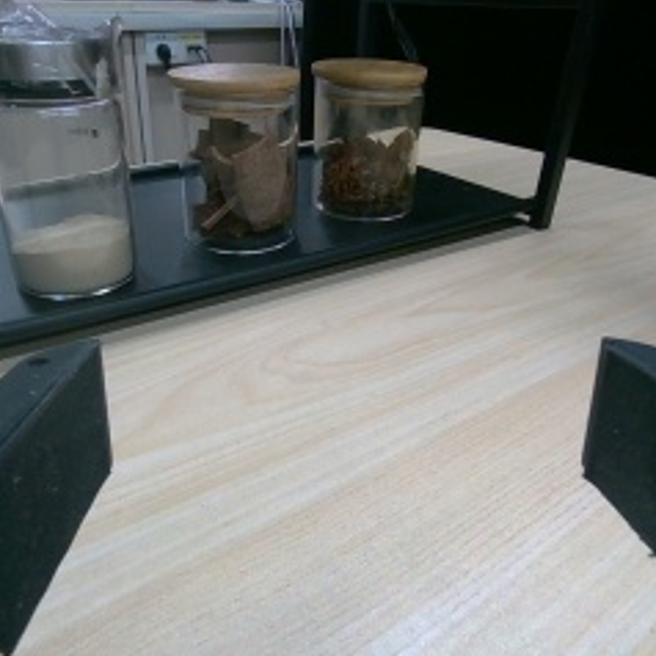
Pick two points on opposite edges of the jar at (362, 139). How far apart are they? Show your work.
Real size ≈ 6.1 cm
Edge pixels: (315, 139), (417, 139)
Size in pixels = 417 - 315 = 102 px
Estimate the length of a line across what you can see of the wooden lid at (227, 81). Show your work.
Real size ≈ 6.1 cm
Edge pixels: (172, 81), (299, 81)
Size in pixels = 299 - 172 = 127 px
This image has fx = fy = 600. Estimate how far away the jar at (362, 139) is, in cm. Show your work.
Depth = focal length · real size / size in pixels = 600 · 6.1 / 102 = 35.9 cm
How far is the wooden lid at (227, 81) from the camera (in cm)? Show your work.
Depth = focal length · real size / size in pixels = 600 · 6.1 / 127 = 28.8 cm
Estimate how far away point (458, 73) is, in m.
1.315
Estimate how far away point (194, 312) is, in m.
0.283
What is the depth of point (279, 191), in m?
0.319
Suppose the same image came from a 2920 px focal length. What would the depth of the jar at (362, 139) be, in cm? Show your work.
Depth = focal length · real size / size in pixels = 2920 · 6.1 / 102 = 174.6 cm
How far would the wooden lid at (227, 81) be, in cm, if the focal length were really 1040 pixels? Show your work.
Depth = focal length · real size / size in pixels = 1040 · 6.1 / 127 = 50.0 cm
